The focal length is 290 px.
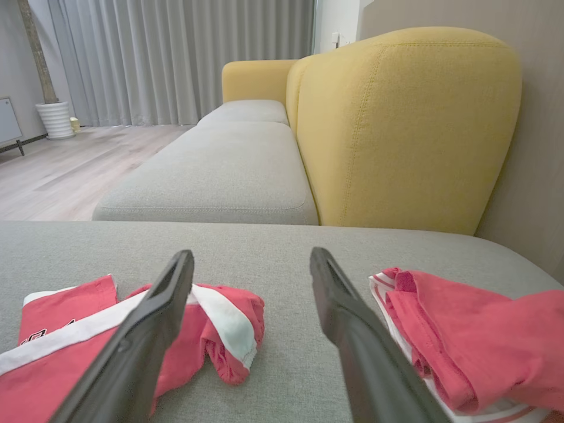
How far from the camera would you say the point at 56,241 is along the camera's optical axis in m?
0.423

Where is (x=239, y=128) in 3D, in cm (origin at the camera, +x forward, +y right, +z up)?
(134.8, -19.5, 38.1)

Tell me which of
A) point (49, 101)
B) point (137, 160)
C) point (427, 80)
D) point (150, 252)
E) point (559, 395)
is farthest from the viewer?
point (49, 101)

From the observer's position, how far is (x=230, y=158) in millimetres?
892

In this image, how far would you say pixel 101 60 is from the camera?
11.124 feet

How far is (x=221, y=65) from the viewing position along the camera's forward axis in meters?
3.493

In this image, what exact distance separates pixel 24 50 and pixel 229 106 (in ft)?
7.859

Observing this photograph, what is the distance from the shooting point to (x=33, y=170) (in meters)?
1.986

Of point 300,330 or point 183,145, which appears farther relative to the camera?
point 183,145

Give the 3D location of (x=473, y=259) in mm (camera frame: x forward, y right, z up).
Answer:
(439, 273, -70)

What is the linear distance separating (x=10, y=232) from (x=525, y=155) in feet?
3.066

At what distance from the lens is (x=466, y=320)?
0.873 feet

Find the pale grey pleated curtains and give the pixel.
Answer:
(176, 58)

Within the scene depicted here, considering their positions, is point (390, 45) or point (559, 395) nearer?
point (559, 395)

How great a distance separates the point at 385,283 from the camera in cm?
33.1

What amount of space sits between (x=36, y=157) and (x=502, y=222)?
310.4 centimetres

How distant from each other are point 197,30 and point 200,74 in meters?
0.450

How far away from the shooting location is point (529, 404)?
20.2 centimetres
